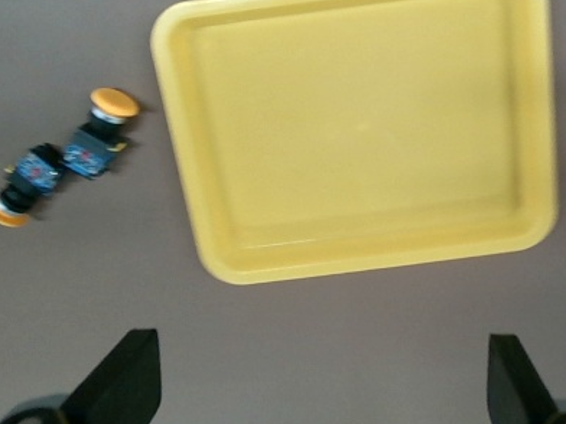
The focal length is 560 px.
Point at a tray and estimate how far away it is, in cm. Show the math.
Position in the image: (357, 136)
Endpoints: (174, 148), (553, 99)
Size in the image = √((553 - 174)² + (148 - 99)²) = 382 px
Actual size ≈ 33.5 cm
Distance from the camera = focal length · actual size / size in the image = 560 · 33.5 / 382 = 49.1 cm
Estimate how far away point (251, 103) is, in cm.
51.1
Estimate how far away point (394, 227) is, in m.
0.548
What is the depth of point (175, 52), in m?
0.477
